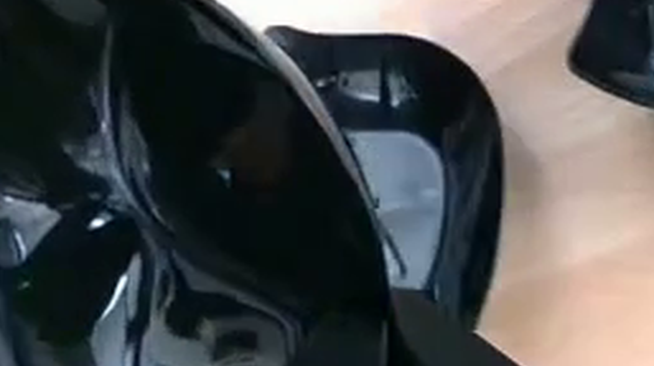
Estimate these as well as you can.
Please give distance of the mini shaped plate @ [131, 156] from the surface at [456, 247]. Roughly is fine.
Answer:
Best guess: 101 millimeters.
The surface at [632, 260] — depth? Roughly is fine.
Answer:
I'd estimate 210 millimeters.
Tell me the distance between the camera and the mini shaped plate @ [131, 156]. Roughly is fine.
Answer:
Approximately 122 millimeters.
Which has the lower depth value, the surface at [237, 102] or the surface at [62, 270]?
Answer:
It looks like the surface at [237, 102] is nearer.
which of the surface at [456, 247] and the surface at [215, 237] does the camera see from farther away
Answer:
The surface at [456, 247] sits farther back.
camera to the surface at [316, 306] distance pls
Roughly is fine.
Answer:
Around 114 millimeters.
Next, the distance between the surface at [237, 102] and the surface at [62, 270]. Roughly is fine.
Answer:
Roughly 44 millimeters in a straight line.
